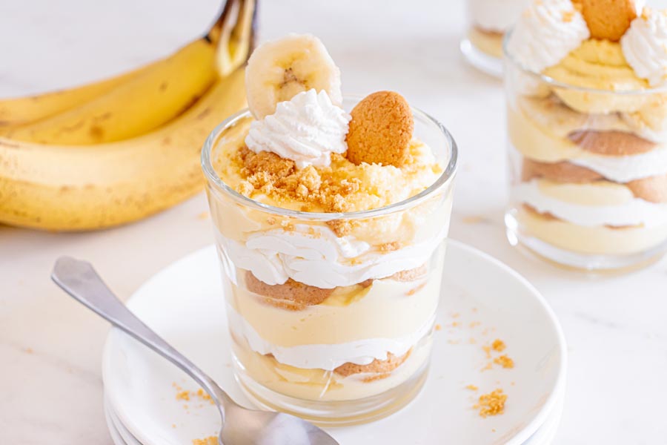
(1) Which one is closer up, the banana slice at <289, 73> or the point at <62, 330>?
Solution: The banana slice at <289, 73>.
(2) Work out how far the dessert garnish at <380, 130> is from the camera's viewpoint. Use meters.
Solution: 0.411 m.
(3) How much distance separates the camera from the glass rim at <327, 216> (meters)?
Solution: 0.384 m.
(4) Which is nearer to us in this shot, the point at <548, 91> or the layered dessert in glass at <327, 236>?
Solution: The layered dessert in glass at <327, 236>.
